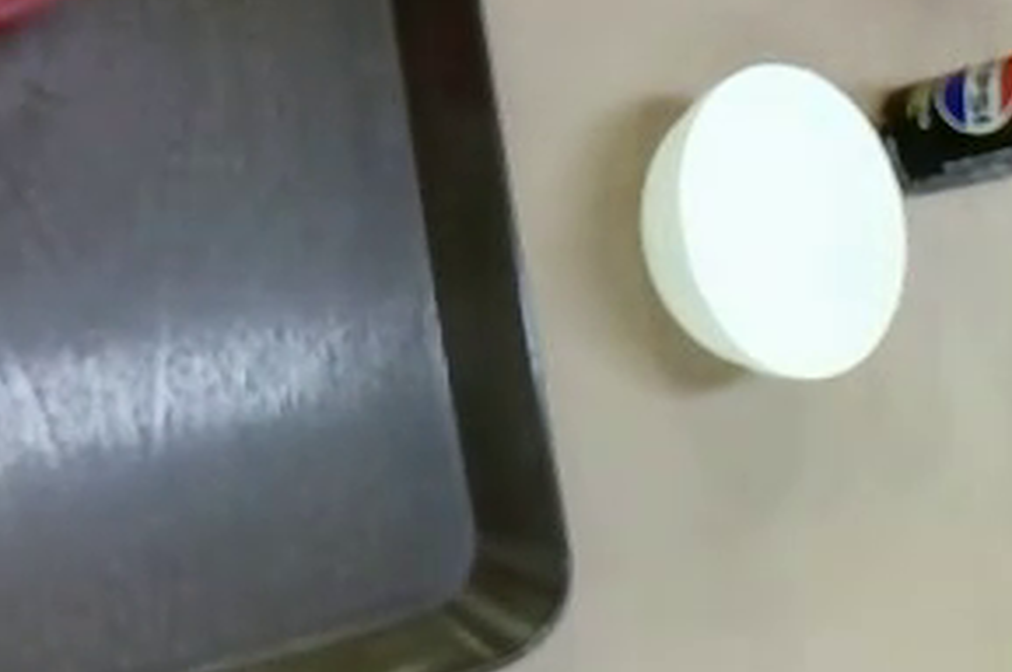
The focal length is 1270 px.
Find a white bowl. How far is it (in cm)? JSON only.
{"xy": [775, 197], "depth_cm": 44.5}
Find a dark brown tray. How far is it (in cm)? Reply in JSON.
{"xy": [50, 372], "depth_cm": 31.5}
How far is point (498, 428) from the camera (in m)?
0.397
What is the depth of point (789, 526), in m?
0.498
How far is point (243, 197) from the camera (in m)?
0.359
